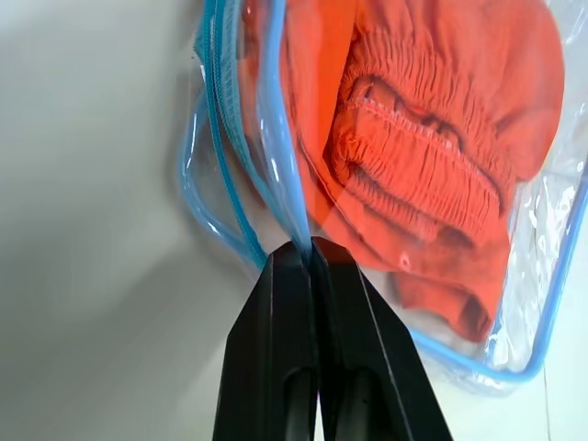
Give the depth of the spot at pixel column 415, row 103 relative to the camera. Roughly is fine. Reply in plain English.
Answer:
The camera sees the spot at pixel column 415, row 103 at a depth of 5 inches.
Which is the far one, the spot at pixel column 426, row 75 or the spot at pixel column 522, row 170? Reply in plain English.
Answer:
For the spot at pixel column 426, row 75 versus the spot at pixel column 522, row 170, the deeper object is the spot at pixel column 522, row 170.
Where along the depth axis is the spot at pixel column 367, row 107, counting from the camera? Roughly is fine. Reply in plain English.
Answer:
The range from the camera to the spot at pixel column 367, row 107 is 5 inches.
